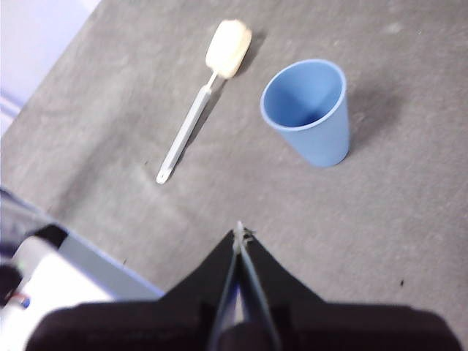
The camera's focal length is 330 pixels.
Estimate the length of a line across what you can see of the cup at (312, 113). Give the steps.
Physical span ≈ 7.9 cm
Endpoints: (262, 116), (347, 111)
Apparent span = √((347 - 262)² + (116 - 111)²) = 85 px
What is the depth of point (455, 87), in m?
0.363
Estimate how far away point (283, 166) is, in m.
0.416
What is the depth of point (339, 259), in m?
0.341
